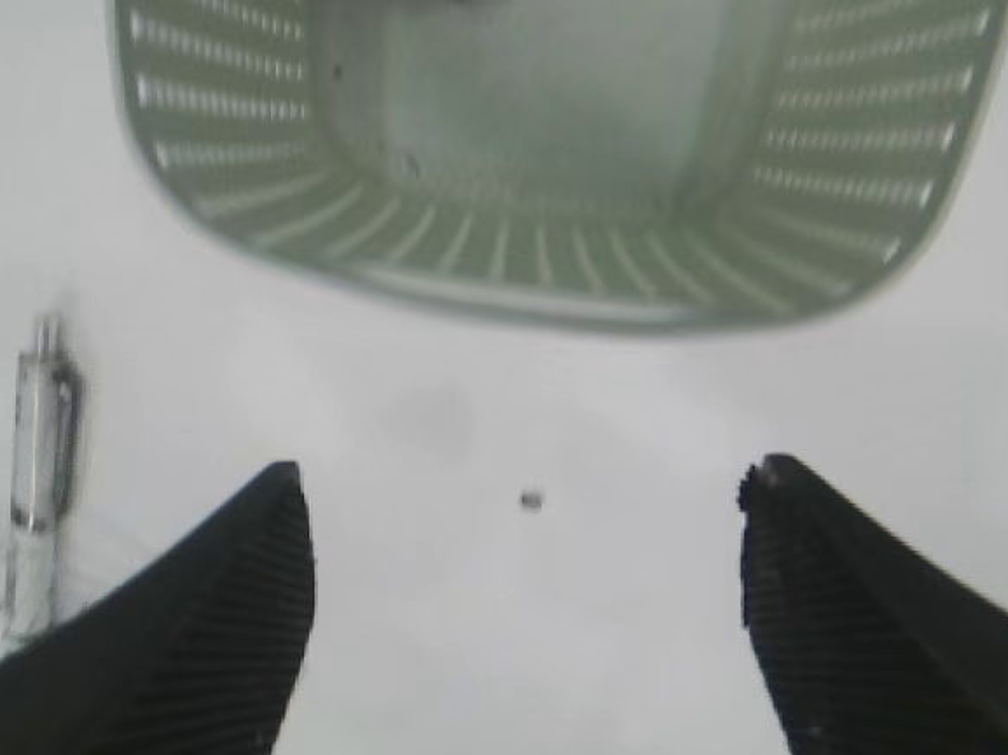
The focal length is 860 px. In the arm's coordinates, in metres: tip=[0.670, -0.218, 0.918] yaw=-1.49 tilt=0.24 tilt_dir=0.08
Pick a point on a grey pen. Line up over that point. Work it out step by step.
Grey pen: pixel (48, 401)
Spot straight below the gripper: (513, 309)
Error right in the image ≈ -0.129 m
Error up in the image ≈ -0.024 m
Image right, in the arm's axes = (cos(yaw), sin(yaw)) = (cos(-1.49), sin(-1.49)) = (0.081, -0.997)
Image up, in the arm's axes = (-sin(yaw), cos(yaw)) = (0.997, 0.081)
Move = error right · image right + error up · image up = -0.129 · (0.081, -0.997) + (-0.024) · (0.997, 0.081) = (-0.034, 0.127) m
Goal = tip + move = (0.670, -0.218) + (-0.034, 0.127) = (0.636, -0.091) m
Distance to move = √((-0.034)² + 0.127²) = 0.131 m
Lined up before moving (within 0.02 m)? 0.131 ≥ 0.02, so no
